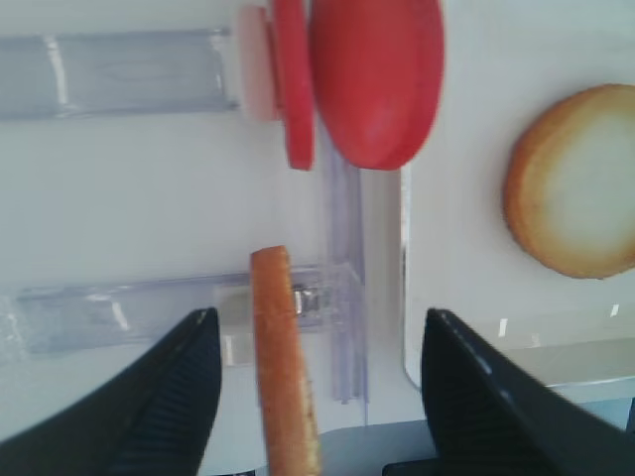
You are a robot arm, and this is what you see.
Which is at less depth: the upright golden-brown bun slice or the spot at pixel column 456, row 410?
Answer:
the spot at pixel column 456, row 410
